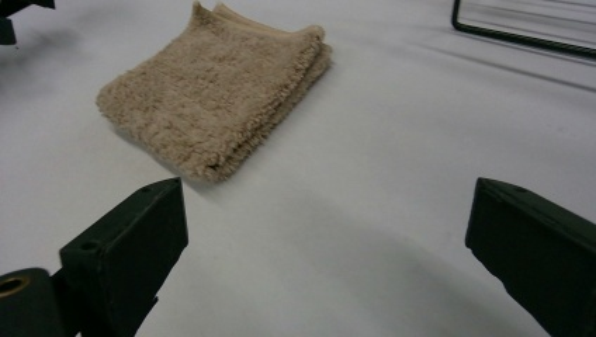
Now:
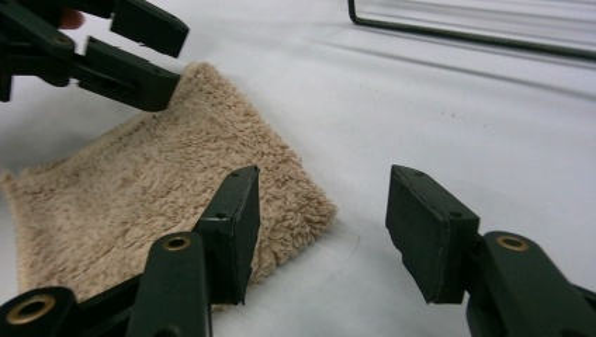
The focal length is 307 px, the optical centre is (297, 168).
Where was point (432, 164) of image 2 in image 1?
[532, 174]
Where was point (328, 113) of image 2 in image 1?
[423, 112]
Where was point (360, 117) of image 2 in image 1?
[456, 119]
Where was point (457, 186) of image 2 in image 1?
[560, 198]
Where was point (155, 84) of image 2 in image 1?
moved
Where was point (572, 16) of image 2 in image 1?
out of view
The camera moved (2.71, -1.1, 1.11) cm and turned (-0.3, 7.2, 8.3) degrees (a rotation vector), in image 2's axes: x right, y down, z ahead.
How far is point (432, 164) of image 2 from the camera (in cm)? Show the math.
In image 1: (532, 174)
Lens distortion: small
Without the rotation = (532, 174) rotated by (0.3, -7.2, -8.3) degrees = (475, 143)
Parallax in x = 475 - 432 = 43 px
Pixels from centre = 475 - 297 = 178 px
Depth = (focal length · move right - pixels from centre · move ahead) / parallax = (307 · 2.71 - 178 · 1.11) / 43 = (831.97 - 197.58) / 43 = 634.39 / 43 = 14.8 cm
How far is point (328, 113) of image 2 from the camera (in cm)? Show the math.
In image 1: (423, 112)
Lens distortion: small
Without the rotation = (423, 112) rotated by (0.3, -7.2, -8.3) degrees = (371, 98)
Parallax in x = 371 - 328 = 43 px
Pixels from centre = 371 - 297 = 74 px
Depth = (focal length · move right - pixels from centre · move ahead) / parallax = (307 · 2.71 - 74 · 1.11) / 43 = (831.97 - 82.14) / 43 = 749.83 / 43 = 17.4 cm
